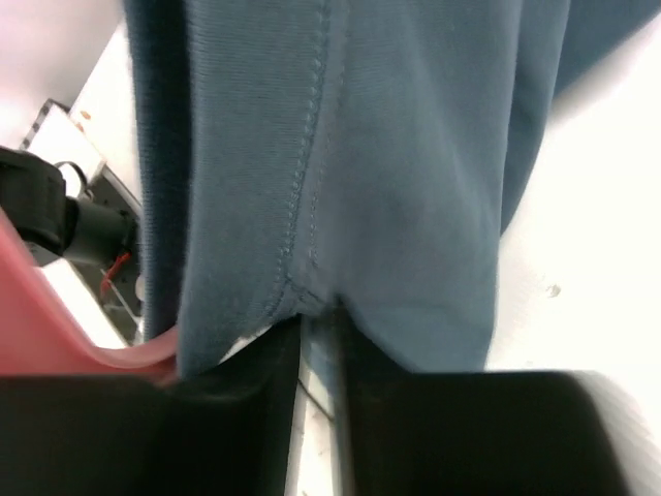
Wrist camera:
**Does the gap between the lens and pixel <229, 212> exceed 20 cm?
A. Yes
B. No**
B

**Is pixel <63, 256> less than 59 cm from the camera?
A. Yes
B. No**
A

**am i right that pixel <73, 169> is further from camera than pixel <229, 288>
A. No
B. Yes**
B

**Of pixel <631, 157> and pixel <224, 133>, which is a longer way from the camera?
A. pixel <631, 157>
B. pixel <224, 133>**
A

